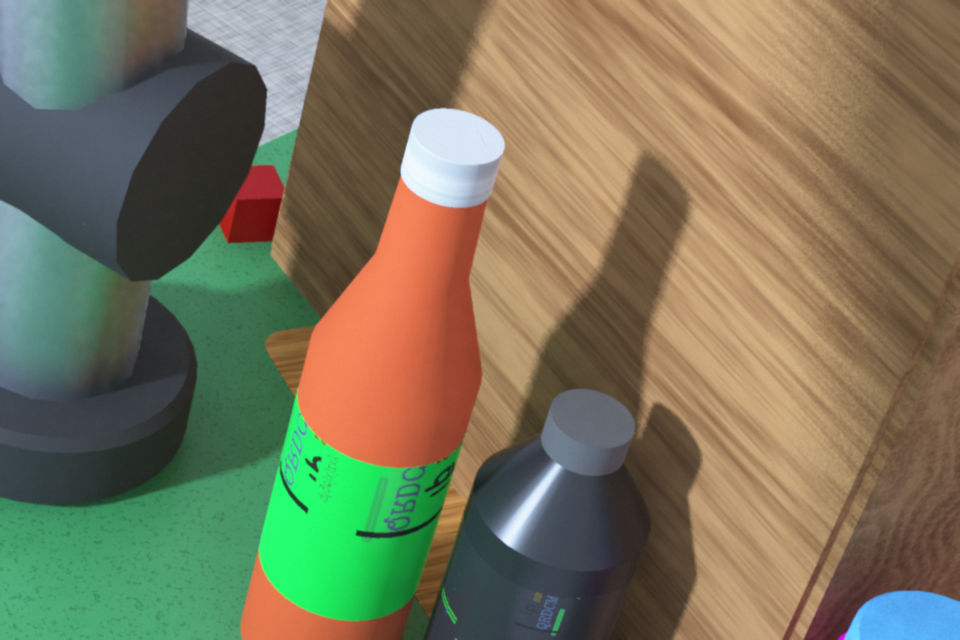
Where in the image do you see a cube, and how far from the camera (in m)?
(255, 207), 1.038 m

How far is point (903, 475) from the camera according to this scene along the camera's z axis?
754 millimetres

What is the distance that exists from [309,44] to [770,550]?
178.0cm

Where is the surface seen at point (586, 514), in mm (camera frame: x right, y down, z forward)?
(36, 66, 791)

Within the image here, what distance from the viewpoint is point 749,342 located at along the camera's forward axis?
781 millimetres

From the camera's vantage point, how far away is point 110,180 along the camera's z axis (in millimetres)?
793

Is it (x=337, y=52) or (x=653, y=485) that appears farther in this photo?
(x=337, y=52)

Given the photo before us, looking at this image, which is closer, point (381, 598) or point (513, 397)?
point (381, 598)

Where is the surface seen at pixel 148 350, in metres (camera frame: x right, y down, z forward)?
(-0.132, 0.012, 0.921)

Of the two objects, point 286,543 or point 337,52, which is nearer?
point 286,543

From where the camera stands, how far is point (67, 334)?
866mm

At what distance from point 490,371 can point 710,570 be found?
0.139 metres

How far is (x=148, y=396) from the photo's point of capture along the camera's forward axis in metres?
0.900

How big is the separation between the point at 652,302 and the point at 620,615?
0.421 ft

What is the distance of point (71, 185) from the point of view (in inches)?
31.54

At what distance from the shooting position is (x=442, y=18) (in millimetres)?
897

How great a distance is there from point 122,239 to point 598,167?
0.561ft

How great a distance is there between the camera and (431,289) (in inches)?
29.57
